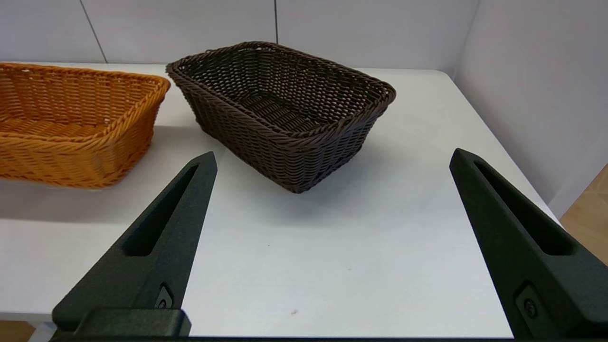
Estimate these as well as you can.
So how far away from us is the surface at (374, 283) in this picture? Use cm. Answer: I'd say 27.1 centimetres.
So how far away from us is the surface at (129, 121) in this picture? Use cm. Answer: I'd say 34.5 centimetres.
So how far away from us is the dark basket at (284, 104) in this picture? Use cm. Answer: I'd say 53.2 centimetres.
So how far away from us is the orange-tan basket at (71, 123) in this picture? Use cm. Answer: I'd say 49.0 centimetres.
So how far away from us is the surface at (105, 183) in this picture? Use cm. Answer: I'd say 37.1 centimetres.
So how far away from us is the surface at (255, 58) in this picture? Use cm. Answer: I'd say 53.2 centimetres.
